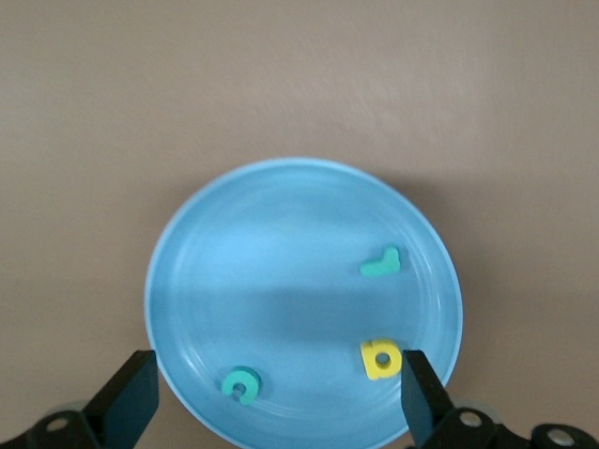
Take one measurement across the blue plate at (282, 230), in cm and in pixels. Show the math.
Actual span ≈ 19.5 cm
Edges: (144, 306), (462, 306)
Span in pixels = 462 − 144 = 318 px
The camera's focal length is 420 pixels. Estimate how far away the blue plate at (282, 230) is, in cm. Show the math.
Depth = focal length × actual span ÷ span in pixels = 420 × 19.5 ÷ 318 = 25.8 cm
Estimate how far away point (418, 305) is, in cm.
26.4
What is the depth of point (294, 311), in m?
0.274
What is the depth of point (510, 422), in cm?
27.4
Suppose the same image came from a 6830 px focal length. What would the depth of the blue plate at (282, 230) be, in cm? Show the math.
Depth = focal length × actual span ÷ span in pixels = 6830 × 19.5 ÷ 318 = 418.8 cm
